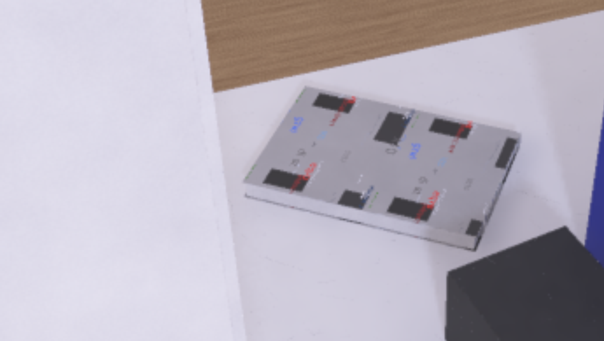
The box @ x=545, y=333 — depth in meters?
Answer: roughly 0.725 metres
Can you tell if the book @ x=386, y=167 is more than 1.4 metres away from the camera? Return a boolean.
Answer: false
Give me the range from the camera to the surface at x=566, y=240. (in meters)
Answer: roughly 0.783 metres
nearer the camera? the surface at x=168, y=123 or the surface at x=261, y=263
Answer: the surface at x=168, y=123
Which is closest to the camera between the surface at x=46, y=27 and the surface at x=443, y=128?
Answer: the surface at x=46, y=27
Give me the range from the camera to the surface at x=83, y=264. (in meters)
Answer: roughly 0.319 metres
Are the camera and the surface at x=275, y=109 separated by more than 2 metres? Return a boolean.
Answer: false
